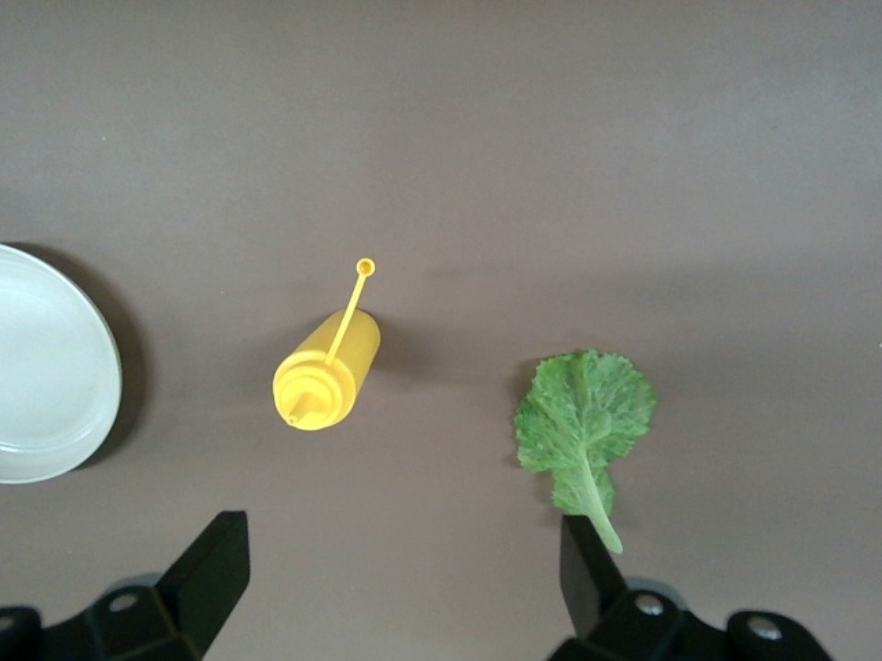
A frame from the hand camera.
Q1. Please say distance from gripper finger tip until the yellow squeeze bottle @ (317,382). Report lengths in cm. Round it.
A1. 14cm

Q2. How far must you still advance to be level with the green lettuce leaf @ (583,413), in cm? Round it.
A2. 27cm

Q3. how far is the green lettuce leaf @ (583,413) off the gripper centerline, left or right, in cm? Round it.
A3. right by 13cm

